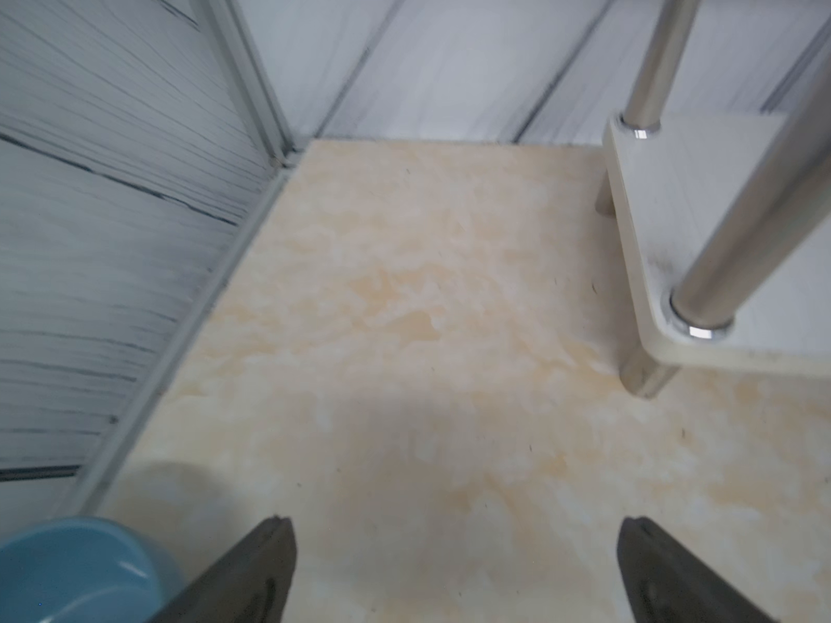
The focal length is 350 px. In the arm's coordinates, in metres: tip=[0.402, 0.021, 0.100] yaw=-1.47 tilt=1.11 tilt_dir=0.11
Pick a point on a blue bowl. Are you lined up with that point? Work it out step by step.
Blue bowl: pixel (78, 569)
Spot straight below the gripper: (451, 563)
Offset right in the picture ≈ -0.166 m
Offset up in the picture ≈ -0.002 m
Picture right, in the arm's axes = (cos(yaw), sin(yaw)) = (cos(-1.47), sin(-1.47)) = (0.101, -0.995)
Picture up, in the arm's axes = (-sin(yaw), cos(yaw)) = (0.995, 0.101)
Move = offset right × picture right + offset up × picture up = -0.166 × (0.101, -0.995) + (-0.002) × (0.995, 0.101) = (-0.019, 0.165) m
New position = tip + move = (0.402, 0.021) + (-0.019, 0.165) = (0.383, 0.186) m
Length of the move = √((-0.019)² + 0.165²) = 0.166 m
Lined up (within 0.02 m)? 0.166 ≥ 0.02, so no
